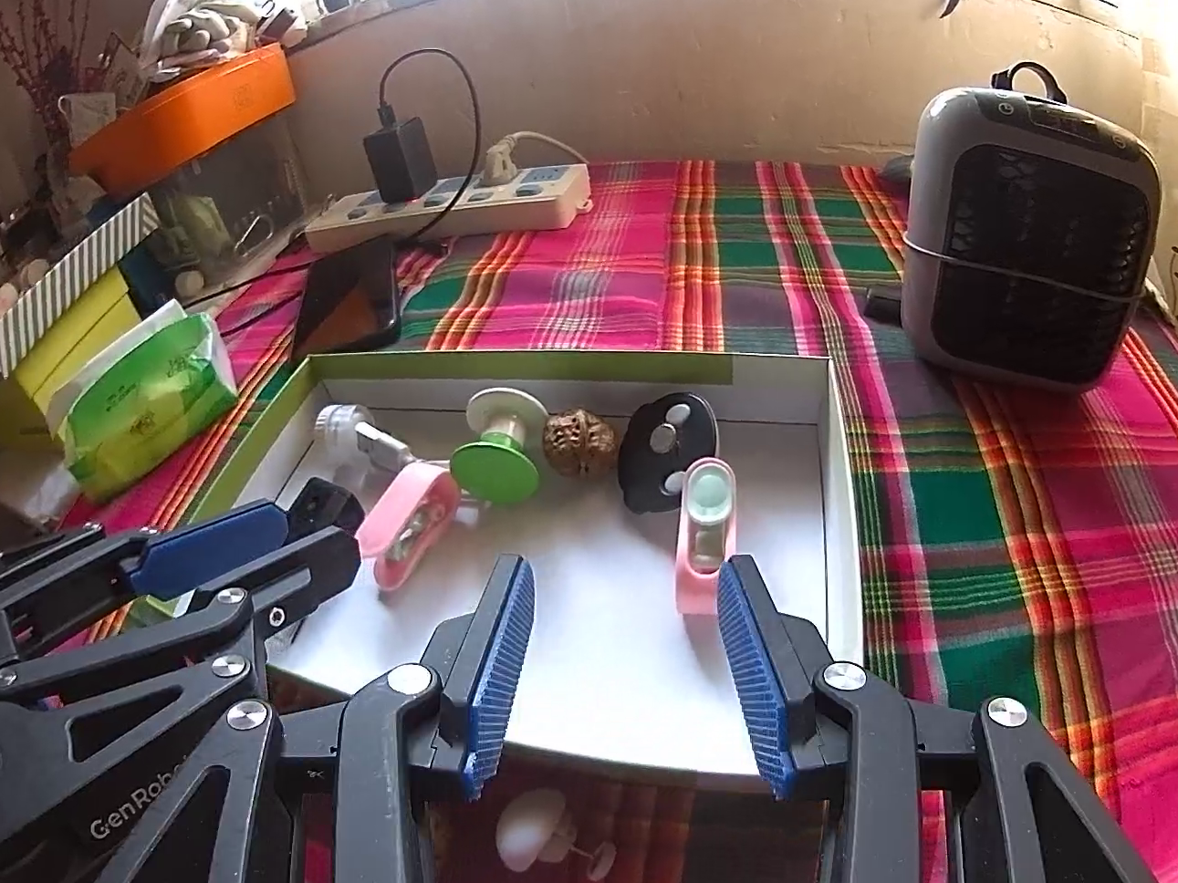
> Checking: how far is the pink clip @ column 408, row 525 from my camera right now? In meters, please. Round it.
about 0.19 m
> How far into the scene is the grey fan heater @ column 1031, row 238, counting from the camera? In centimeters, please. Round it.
about 17 cm
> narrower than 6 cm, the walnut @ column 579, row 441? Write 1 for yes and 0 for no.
1
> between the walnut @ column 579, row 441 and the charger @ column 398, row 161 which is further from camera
the charger
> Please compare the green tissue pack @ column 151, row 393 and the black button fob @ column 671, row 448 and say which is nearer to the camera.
the black button fob
